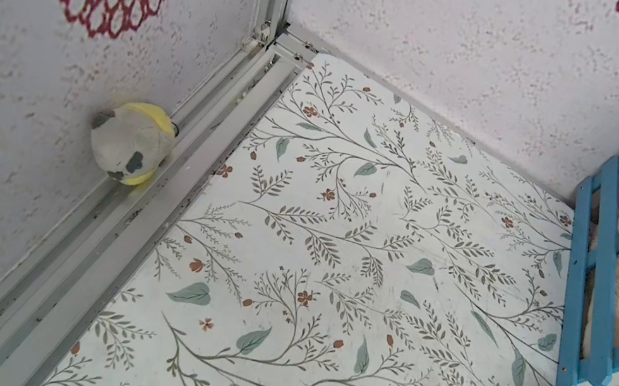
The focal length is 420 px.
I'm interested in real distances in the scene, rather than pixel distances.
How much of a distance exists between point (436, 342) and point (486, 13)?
34.1 cm

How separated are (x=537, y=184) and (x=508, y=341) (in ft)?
0.829

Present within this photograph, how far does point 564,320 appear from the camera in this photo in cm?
42.7

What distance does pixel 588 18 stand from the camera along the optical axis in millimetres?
447

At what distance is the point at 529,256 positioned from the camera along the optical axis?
0.465 m

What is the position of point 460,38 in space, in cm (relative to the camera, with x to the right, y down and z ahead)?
(17.6, -16.5, 51.7)

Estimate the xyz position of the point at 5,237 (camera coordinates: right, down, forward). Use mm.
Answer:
(-238, 35, 340)

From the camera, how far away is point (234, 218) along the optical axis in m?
0.390

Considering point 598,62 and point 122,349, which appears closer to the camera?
point 122,349

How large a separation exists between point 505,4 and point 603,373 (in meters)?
0.361

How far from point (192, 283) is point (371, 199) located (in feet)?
0.648

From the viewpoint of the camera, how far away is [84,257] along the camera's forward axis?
0.352m

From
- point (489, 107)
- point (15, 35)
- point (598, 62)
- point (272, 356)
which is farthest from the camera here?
point (489, 107)

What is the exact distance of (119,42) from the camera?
370mm

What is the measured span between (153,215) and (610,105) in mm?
498

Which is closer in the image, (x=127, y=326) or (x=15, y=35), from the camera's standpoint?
(x=15, y=35)

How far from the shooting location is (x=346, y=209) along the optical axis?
0.428m

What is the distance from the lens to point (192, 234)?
14.57 inches

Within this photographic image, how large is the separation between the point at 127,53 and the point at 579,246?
506mm

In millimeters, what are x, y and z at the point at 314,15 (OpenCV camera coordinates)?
(7, -212, 590)

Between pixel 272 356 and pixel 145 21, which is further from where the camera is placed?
pixel 145 21

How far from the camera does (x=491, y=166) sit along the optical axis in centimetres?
52.7

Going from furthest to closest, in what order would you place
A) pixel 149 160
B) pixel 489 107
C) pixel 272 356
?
1. pixel 489 107
2. pixel 149 160
3. pixel 272 356
